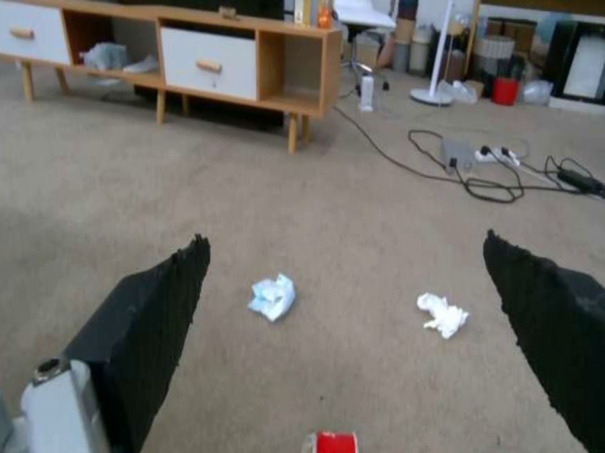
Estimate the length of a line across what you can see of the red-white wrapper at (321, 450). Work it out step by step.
Real span ≈ 8.8 cm
Edge pixels: (301, 450), (358, 452)
Span in pixels = √((358 − 301)² + (452 − 450)²) = 57 px
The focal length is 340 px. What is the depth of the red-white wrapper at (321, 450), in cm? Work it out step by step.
Distance = focal length × real span / span in pixels = 340 × 8.8 / 57 = 52.5 cm
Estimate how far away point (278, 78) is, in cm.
160.1
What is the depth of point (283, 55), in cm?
159.7
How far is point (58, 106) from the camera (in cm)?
172.3
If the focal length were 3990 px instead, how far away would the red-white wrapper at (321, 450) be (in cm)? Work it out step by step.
Distance = focal length × real span / span in pixels = 3990 × 8.8 / 57 = 616.0 cm
